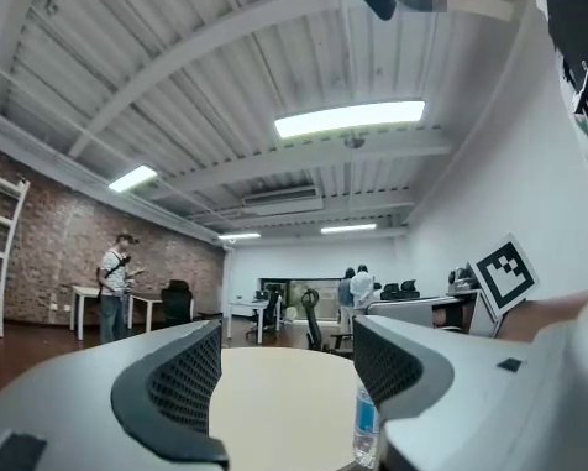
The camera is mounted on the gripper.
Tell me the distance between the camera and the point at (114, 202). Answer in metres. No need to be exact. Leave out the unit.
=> 2.8
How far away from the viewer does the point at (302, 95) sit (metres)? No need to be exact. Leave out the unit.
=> 1.7
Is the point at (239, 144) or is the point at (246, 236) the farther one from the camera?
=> point at (246, 236)
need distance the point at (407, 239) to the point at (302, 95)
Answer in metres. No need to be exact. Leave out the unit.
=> 4.3
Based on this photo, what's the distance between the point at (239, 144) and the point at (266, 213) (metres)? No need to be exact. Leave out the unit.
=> 1.8
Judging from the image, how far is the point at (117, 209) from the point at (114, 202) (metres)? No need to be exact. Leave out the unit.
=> 0.2
